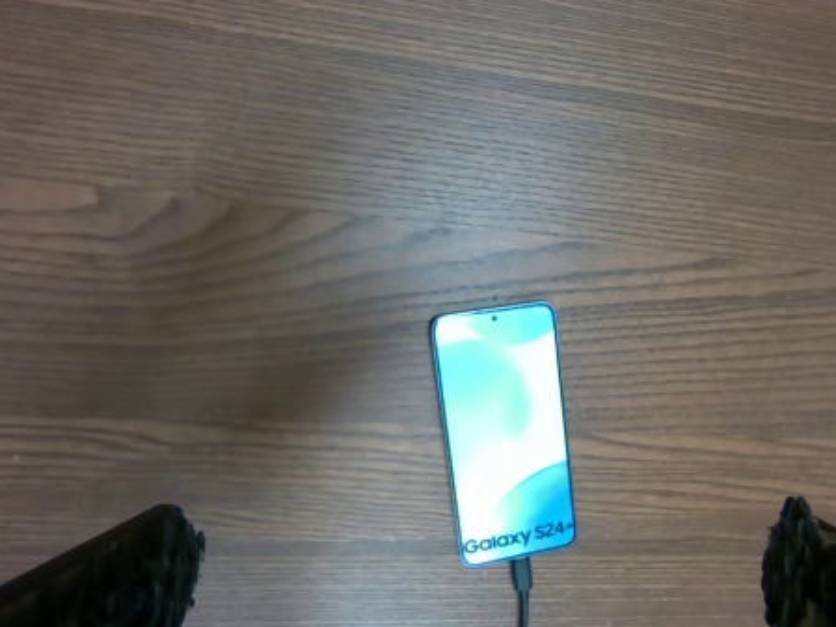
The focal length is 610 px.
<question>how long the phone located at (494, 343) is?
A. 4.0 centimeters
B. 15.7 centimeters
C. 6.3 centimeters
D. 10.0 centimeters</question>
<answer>B</answer>
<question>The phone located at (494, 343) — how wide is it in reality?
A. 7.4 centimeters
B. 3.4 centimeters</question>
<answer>A</answer>
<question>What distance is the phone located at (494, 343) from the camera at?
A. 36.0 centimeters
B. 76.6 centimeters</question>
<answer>A</answer>
